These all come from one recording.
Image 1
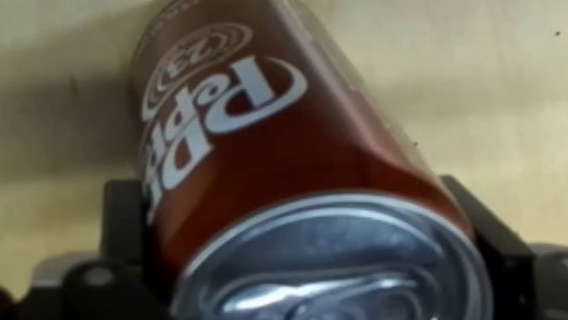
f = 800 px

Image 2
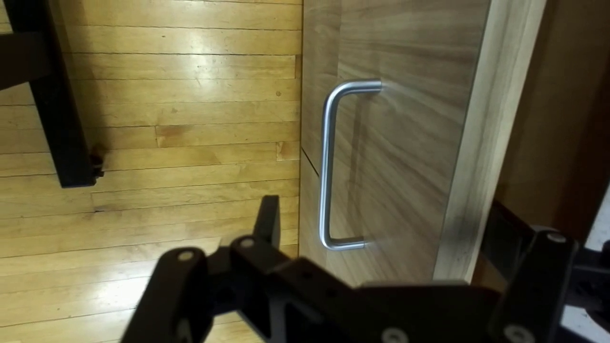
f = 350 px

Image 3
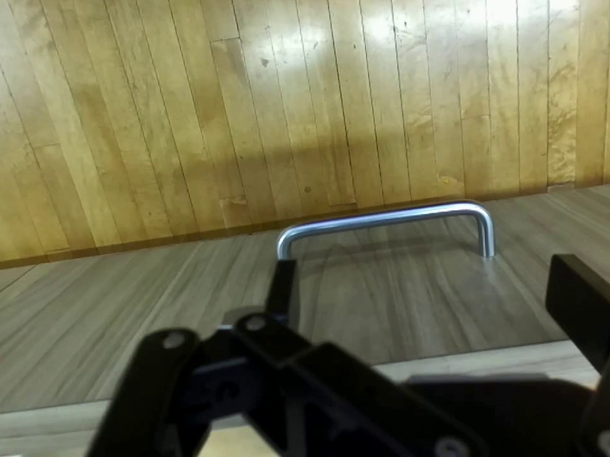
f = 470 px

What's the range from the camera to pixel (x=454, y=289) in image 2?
Approximately 0.096 metres
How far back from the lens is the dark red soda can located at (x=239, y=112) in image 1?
Approximately 0.144 metres
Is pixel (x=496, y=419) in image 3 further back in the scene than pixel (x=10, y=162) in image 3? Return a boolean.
False
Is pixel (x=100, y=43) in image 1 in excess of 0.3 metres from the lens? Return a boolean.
False
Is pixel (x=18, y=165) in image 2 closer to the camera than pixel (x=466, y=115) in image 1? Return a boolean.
False
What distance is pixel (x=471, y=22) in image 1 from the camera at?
Approximately 0.224 metres
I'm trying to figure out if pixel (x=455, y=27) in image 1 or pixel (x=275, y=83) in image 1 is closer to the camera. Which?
Pixel (x=275, y=83) in image 1
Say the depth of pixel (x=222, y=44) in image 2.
Approximately 0.836 metres
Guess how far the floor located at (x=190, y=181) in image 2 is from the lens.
Approximately 0.954 metres
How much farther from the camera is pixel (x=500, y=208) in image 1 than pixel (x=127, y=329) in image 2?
0.175 metres
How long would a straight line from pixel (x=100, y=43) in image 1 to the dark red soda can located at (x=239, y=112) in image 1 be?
Approximately 0.080 metres
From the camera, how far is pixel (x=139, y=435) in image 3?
Approximately 0.084 metres
